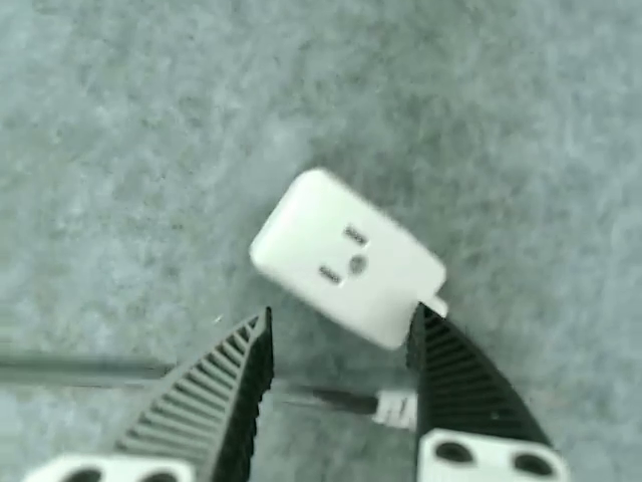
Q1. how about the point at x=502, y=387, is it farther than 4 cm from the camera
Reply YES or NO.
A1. YES

